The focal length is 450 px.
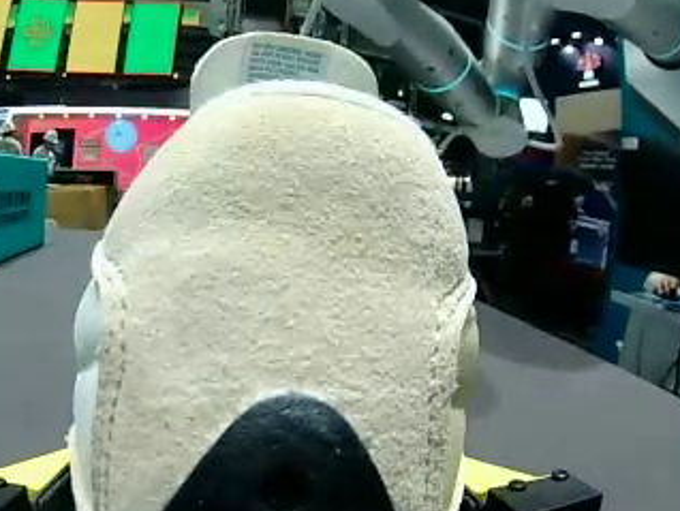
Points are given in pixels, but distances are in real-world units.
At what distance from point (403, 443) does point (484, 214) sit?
3.018 m

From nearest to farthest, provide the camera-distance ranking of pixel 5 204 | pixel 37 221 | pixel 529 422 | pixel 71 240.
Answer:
pixel 529 422
pixel 5 204
pixel 37 221
pixel 71 240

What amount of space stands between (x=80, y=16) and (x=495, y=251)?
16.003 feet

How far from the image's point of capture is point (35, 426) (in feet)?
0.505

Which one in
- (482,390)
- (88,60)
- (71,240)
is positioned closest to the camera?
(482,390)

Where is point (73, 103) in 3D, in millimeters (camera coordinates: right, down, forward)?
(-2851, -1752, 4171)

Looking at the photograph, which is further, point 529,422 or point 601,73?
point 601,73

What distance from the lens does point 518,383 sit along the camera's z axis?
0.287 m

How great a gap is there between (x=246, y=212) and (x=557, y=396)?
0.284 m

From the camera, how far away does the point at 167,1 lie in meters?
4.344

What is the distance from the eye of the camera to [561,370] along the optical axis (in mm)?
324

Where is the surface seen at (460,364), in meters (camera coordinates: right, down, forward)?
(0.018, 0.015, 0.062)

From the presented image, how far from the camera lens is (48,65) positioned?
398.1 centimetres

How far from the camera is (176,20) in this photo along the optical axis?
4409 millimetres

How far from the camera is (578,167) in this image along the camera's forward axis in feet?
13.409

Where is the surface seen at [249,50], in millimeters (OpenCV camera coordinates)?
(-33, -81, 163)

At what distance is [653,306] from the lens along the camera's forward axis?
94.6 centimetres

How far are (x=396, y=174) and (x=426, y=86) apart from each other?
581 mm

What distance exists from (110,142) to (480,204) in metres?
3.855

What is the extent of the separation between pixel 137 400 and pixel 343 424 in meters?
0.026

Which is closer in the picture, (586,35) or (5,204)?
(5,204)

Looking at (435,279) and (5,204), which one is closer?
(435,279)

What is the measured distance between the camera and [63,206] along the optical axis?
2702 millimetres
